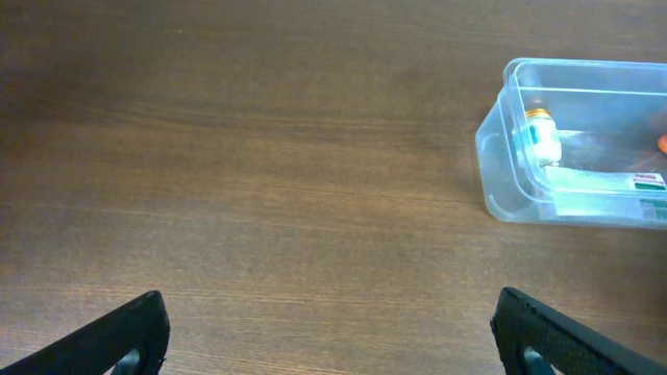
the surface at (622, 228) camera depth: 0.34 m
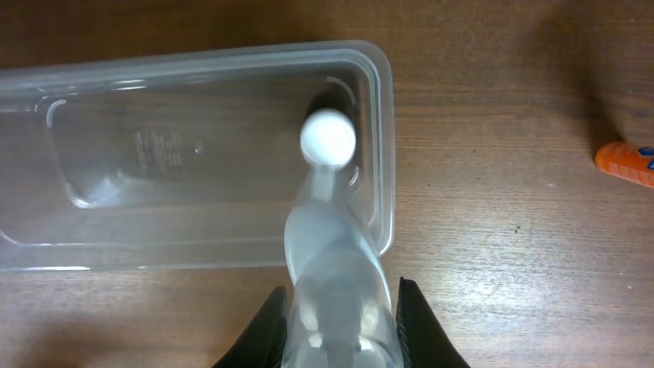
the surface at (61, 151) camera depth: 0.31 m
